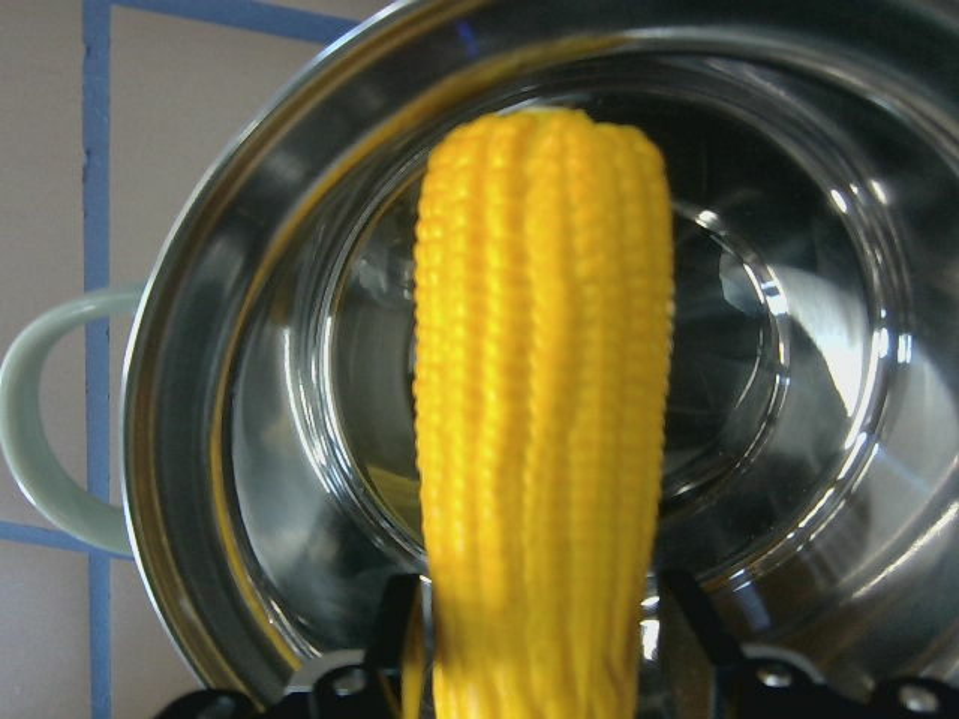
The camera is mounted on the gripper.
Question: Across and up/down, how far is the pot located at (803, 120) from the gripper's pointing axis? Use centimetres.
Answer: right 8, then up 12

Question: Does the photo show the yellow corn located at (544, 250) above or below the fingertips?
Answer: above

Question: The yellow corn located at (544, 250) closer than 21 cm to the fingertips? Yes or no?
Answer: yes

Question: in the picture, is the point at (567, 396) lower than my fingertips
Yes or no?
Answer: no

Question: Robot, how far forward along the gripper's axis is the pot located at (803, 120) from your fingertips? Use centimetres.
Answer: 5

